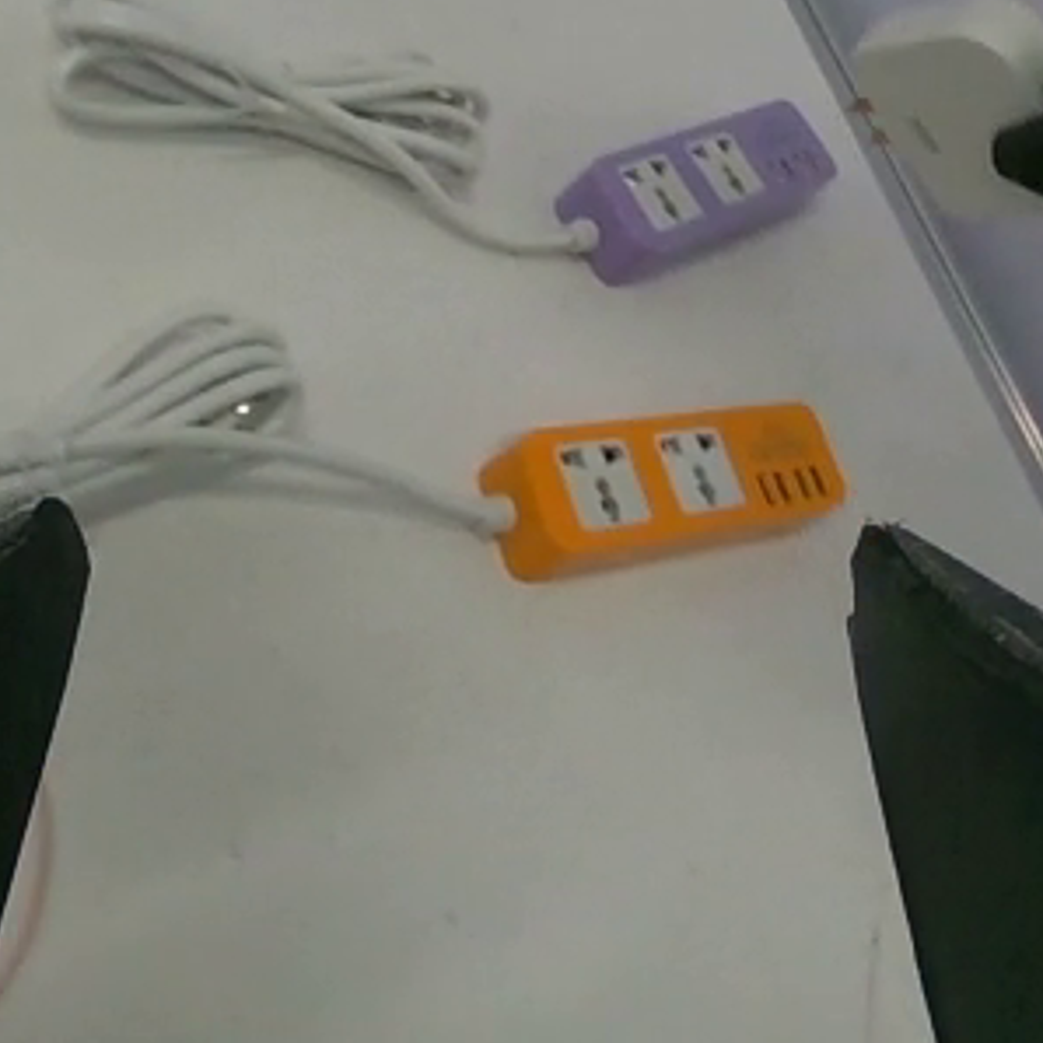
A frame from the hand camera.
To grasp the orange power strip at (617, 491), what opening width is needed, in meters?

0.054 m

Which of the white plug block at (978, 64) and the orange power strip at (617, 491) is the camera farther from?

The orange power strip

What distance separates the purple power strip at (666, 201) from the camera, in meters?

0.600 m

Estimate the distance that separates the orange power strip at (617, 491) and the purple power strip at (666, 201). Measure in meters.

0.153 m

